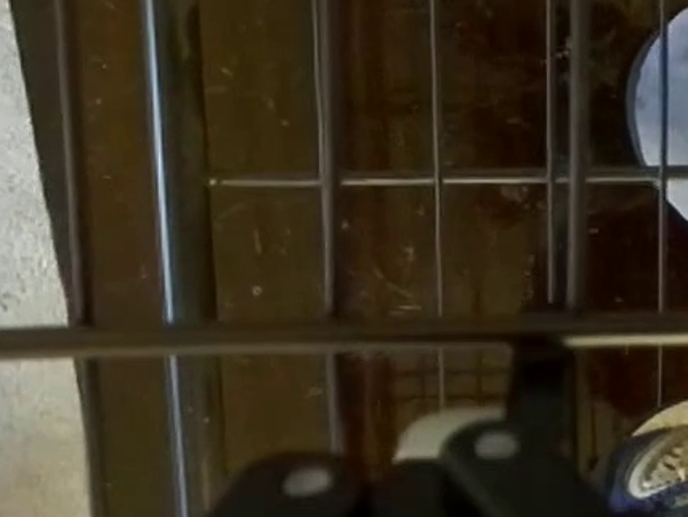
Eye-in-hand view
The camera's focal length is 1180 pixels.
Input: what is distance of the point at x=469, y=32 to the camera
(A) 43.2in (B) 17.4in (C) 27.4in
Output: (B) 17.4in
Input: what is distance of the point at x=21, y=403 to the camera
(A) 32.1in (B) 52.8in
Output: (B) 52.8in
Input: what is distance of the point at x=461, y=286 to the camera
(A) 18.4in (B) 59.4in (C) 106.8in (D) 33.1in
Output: (A) 18.4in
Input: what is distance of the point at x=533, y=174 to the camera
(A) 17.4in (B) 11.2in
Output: (A) 17.4in
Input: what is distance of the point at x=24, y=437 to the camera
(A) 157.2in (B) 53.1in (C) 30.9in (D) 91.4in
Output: (B) 53.1in
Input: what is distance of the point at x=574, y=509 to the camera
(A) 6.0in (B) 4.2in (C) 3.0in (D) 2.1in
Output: (B) 4.2in
